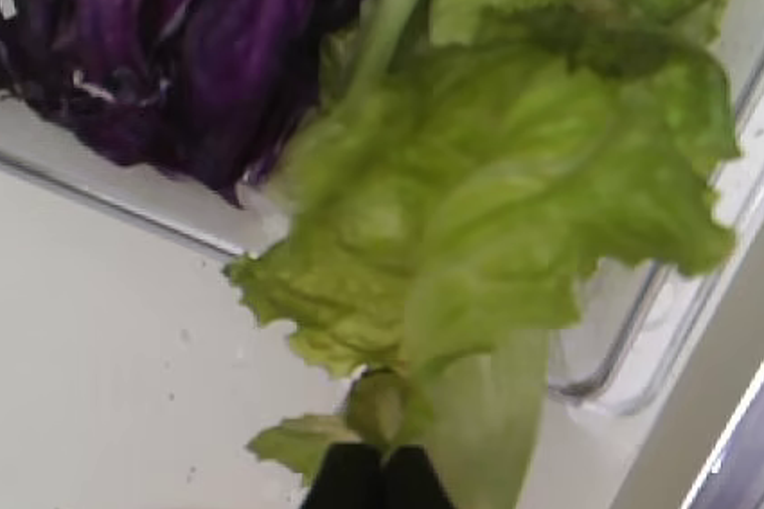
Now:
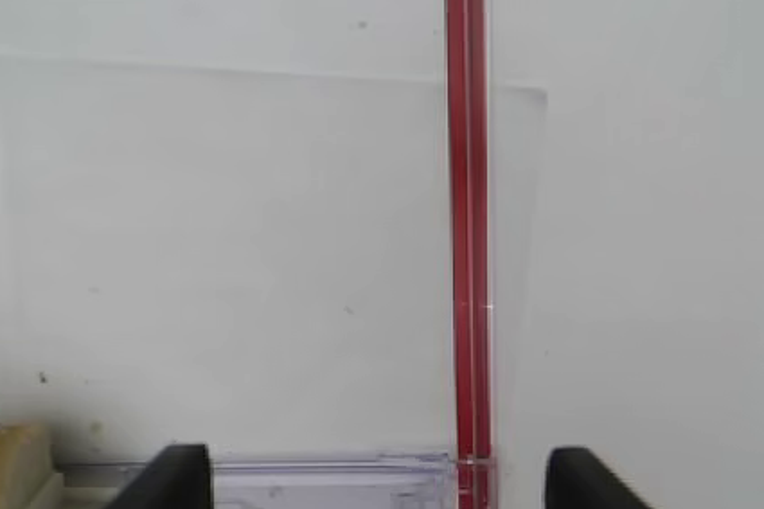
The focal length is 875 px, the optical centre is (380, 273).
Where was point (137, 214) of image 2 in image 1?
out of view
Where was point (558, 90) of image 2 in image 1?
out of view
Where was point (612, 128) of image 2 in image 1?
out of view
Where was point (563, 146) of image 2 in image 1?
out of view
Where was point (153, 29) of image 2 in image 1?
out of view
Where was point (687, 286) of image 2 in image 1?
out of view
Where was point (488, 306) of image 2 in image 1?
out of view
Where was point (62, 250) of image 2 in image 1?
out of view
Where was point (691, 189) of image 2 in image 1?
out of view
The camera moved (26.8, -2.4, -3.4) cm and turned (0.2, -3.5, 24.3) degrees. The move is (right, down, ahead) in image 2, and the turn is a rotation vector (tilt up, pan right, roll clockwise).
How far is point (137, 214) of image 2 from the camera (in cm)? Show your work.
Match in image 1: out of view, so can't triangulate
Estimated depth ~ 25.6 cm
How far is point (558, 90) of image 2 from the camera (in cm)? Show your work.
Match in image 1: out of view, so can't triangulate
Estimated depth ~ 23.8 cm
